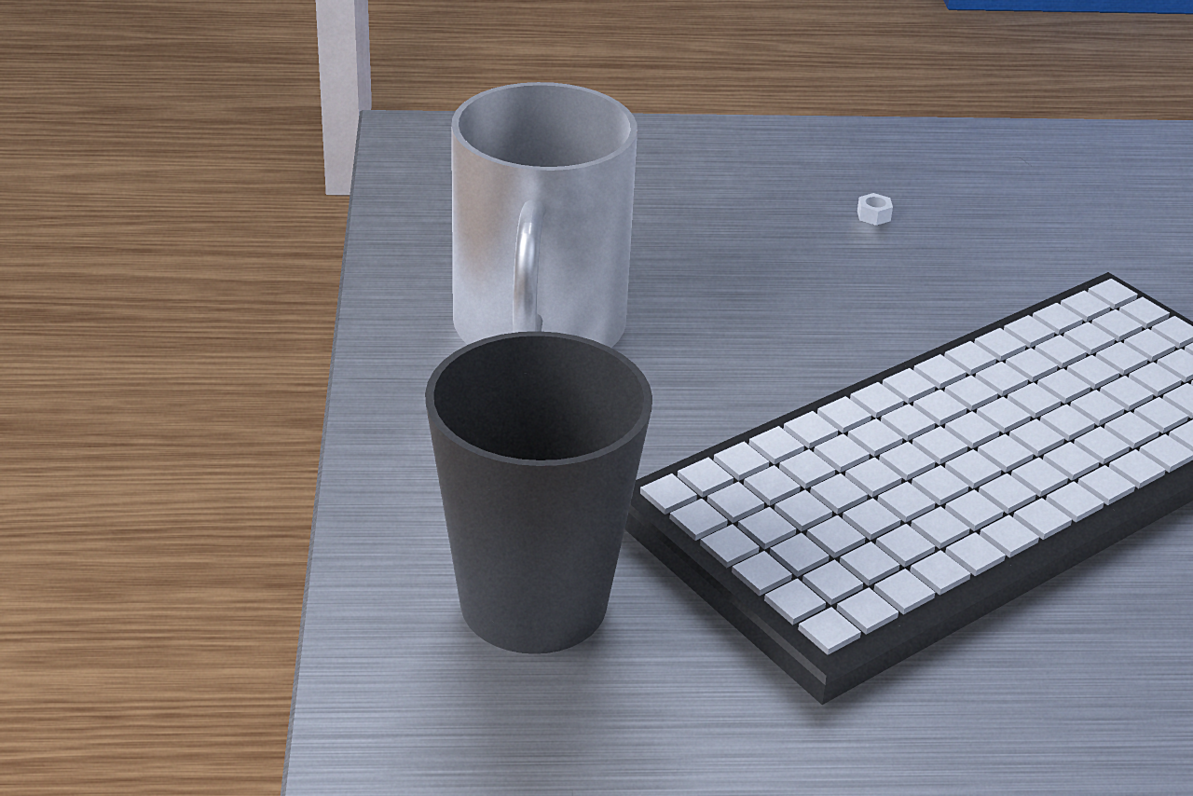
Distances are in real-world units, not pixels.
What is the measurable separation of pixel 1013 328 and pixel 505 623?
300 millimetres

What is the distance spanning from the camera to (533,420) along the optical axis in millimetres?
697

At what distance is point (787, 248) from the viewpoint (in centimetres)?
92.4

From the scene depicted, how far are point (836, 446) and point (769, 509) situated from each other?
2.04 inches

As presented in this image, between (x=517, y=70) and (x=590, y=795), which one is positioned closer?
(x=590, y=795)

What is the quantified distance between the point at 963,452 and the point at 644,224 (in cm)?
23.7

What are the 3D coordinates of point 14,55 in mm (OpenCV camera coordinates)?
(-774, -456, 2474)

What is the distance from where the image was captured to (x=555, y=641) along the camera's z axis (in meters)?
0.683

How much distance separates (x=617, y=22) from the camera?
2629 mm

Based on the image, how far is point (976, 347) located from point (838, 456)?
0.108 m

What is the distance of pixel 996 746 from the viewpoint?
658 mm

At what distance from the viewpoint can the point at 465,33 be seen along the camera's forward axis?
2.583 m

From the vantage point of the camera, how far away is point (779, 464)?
0.757 metres

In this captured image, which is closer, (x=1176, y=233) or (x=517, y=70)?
(x=1176, y=233)

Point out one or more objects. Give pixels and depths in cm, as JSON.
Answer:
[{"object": "cup", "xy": [529, 511], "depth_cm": 63.4}, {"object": "mug", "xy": [541, 212], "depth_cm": 77.5}]

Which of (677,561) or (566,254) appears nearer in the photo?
(677,561)

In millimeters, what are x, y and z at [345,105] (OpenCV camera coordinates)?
(-289, -336, 2137)

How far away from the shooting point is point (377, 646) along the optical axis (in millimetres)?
686
